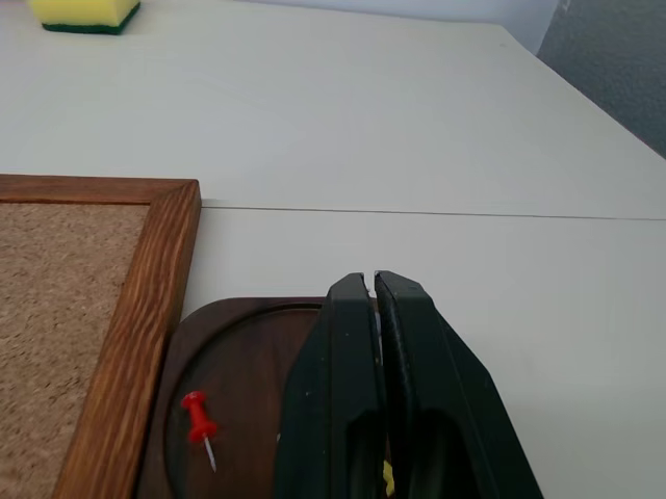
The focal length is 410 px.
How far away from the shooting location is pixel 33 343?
135mm

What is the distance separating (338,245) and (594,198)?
0.577 feet

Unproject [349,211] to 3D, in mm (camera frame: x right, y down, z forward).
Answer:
(12, -21, 218)

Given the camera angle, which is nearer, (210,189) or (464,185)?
(210,189)

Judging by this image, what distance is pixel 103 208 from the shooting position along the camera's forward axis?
0.18 m

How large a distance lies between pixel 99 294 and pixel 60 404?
0.04 m

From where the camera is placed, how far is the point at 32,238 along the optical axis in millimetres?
167

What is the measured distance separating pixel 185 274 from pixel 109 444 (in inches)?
2.82

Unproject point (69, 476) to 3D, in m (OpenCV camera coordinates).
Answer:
(-0.068, 0.060, 0.106)

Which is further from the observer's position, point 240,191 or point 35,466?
point 240,191

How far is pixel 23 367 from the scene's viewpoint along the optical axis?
12.8cm

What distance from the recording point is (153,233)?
0.17m

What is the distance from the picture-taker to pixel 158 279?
156 millimetres

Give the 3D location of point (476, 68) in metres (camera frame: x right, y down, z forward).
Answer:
(0.149, -0.183, 0.405)

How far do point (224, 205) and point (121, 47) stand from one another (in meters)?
0.23

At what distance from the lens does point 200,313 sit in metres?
0.15

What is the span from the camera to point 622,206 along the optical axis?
0.825 feet

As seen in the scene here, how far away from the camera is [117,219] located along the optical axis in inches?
7.06

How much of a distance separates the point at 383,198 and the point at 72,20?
1.046 ft

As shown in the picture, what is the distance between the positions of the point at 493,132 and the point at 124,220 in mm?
259

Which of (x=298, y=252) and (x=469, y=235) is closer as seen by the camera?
(x=298, y=252)

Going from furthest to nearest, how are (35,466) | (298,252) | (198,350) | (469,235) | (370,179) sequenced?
1. (370,179)
2. (469,235)
3. (298,252)
4. (198,350)
5. (35,466)

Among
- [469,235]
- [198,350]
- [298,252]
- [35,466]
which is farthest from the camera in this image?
[469,235]
